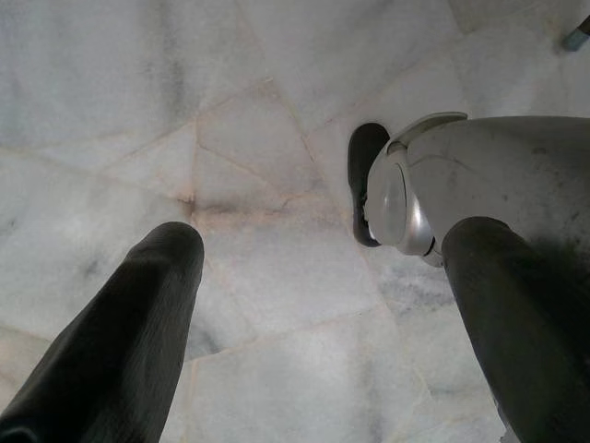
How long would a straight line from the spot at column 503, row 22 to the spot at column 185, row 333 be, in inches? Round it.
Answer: approximately 25 inches
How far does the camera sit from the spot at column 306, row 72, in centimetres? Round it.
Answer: approximately 56 centimetres
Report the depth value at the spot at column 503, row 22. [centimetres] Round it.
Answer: approximately 54 centimetres
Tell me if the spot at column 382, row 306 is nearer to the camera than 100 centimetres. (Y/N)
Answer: Y
